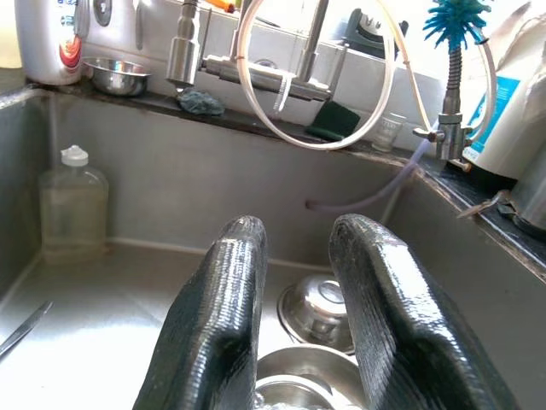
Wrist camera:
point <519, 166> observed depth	44.4 cm
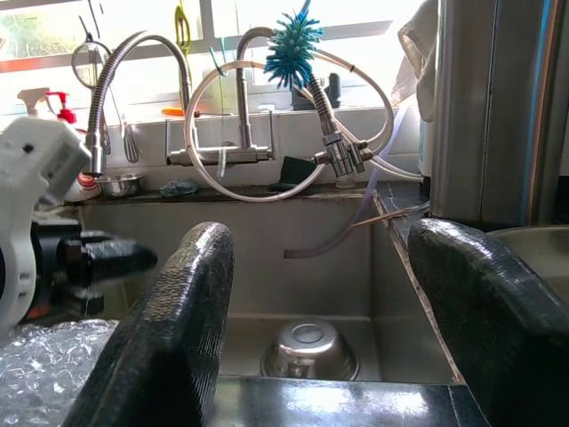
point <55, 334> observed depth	17.6 cm
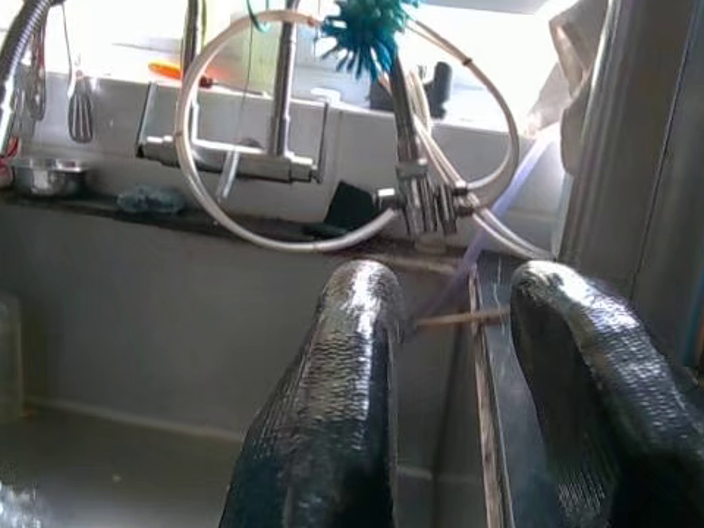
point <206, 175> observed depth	59.8 cm
